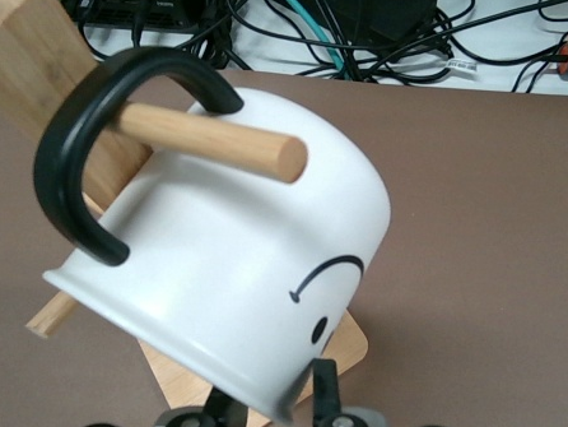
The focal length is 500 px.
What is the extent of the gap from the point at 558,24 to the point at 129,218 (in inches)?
22.26

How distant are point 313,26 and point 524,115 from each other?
0.232 m

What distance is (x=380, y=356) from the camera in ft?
1.307

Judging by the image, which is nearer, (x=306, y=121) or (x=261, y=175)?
(x=261, y=175)

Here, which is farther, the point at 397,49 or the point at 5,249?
the point at 397,49

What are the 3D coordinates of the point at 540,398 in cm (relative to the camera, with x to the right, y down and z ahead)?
(20.1, 14.5, 37.3)

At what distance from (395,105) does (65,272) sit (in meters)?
0.425

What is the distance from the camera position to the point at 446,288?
0.416 m

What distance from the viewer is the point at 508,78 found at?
0.511m

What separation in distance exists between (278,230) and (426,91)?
419 mm

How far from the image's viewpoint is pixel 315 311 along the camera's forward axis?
0.456 feet

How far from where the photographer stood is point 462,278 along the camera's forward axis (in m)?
0.418

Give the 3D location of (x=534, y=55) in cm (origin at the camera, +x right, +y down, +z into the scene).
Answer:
(26.8, -16.9, 51.5)

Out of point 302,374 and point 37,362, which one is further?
point 37,362

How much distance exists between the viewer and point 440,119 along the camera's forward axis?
48.6 cm

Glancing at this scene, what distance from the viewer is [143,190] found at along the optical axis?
0.442 feet

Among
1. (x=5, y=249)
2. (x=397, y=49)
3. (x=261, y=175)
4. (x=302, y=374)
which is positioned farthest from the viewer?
(x=397, y=49)

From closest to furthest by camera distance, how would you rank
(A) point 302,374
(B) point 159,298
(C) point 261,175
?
1. (C) point 261,175
2. (B) point 159,298
3. (A) point 302,374

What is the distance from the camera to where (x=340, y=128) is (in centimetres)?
49.3

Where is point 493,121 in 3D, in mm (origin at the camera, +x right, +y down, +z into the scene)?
(208, -91, 479)

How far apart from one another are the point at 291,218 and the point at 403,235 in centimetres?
32.5

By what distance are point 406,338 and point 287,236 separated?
30.4cm

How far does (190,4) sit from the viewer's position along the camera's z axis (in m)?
0.542
